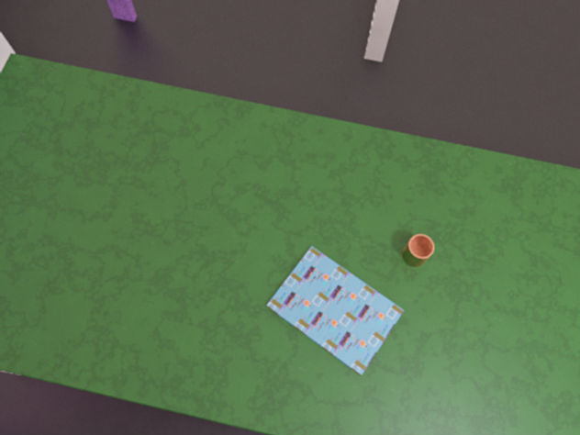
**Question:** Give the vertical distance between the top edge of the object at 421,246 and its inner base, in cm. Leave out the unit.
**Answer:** 5.5

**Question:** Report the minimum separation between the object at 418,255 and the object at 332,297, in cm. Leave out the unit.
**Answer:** 8.9

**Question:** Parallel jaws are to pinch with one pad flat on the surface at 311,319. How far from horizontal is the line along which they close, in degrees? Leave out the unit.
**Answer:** 90

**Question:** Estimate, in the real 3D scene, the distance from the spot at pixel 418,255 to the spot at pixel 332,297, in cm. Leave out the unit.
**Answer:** 20.3

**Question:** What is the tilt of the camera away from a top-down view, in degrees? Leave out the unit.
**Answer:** 22

